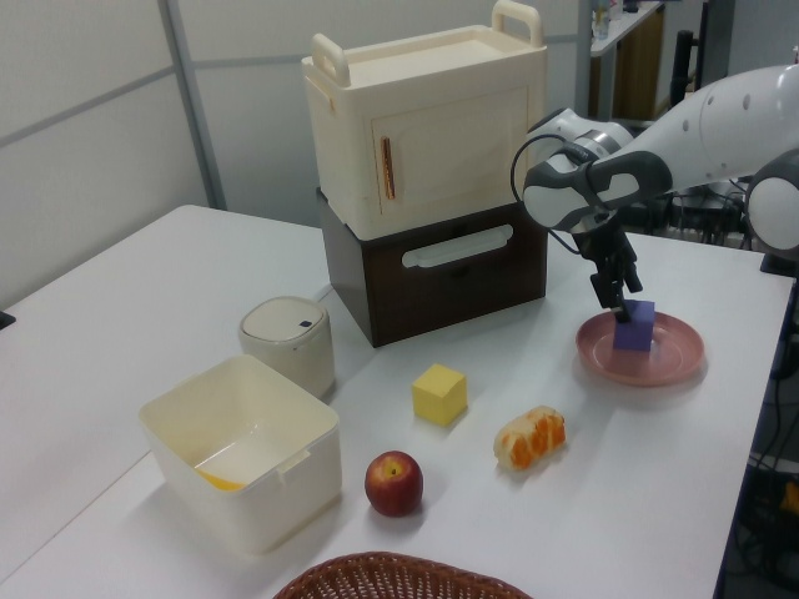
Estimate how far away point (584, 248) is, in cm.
119.2
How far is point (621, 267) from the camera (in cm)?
120.0
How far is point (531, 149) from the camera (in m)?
1.139
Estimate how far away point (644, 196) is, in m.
0.898
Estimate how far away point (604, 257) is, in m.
1.182
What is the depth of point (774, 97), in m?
0.739
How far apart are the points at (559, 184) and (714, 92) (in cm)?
23.4
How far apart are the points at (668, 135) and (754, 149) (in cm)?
10.7
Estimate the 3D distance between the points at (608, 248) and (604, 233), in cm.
2.5
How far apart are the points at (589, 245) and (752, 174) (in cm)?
37.7
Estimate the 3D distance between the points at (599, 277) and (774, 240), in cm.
46.9
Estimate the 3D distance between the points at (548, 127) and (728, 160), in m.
0.342
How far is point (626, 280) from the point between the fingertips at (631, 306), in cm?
5.2
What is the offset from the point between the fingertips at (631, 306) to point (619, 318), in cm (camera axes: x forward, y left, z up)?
-4.3, 3.1, -1.9
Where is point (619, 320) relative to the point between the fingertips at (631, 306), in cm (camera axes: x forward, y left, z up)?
-4.3, 3.1, -2.1
